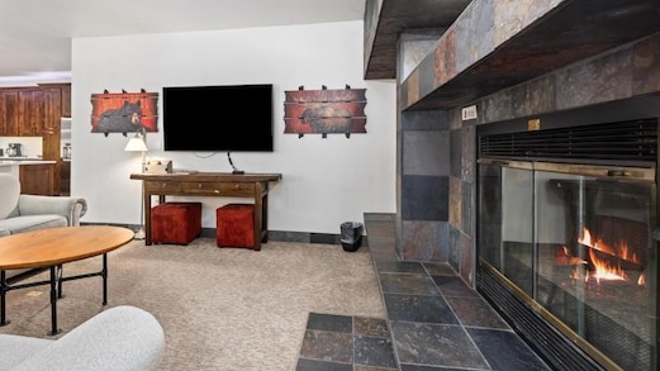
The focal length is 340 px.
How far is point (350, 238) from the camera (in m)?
3.570
